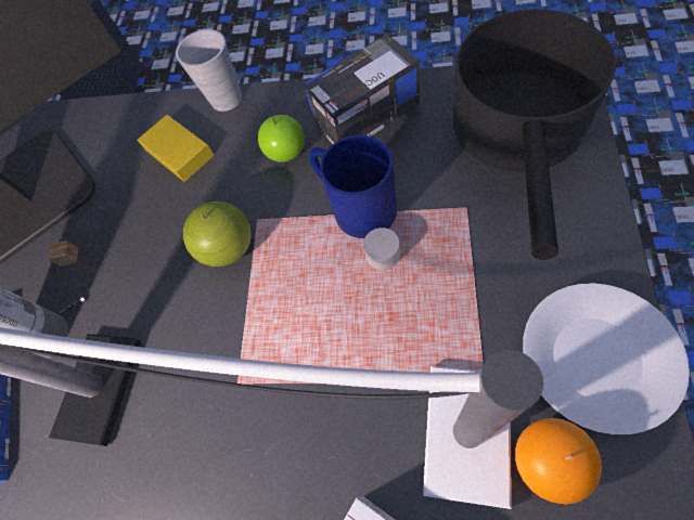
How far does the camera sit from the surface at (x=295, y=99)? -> Roughly 0.683 metres
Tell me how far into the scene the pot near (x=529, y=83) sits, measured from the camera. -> Roughly 0.628 metres
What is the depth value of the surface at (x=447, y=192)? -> Roughly 0.578 metres
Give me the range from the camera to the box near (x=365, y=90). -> Roughly 0.566 metres
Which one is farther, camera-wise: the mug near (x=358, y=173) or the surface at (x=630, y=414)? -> The mug near (x=358, y=173)
